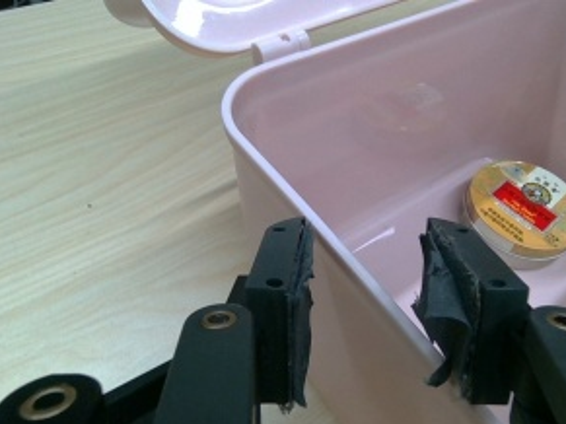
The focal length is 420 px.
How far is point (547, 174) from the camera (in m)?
0.268
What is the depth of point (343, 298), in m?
0.107
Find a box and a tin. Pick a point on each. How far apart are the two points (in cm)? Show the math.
Box: pixel (356, 329), depth ≈ 11.0 cm
Tin: pixel (526, 207), depth ≈ 25.0 cm
Offset across the image ≈ 11.7 cm
Depth offset = 25.0 - 11.0 = 14.0 cm
Total distance = √(offset across the image² + depth offset²) = √(11.7² + 14.0²) = 18.2 cm
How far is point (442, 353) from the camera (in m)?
0.090
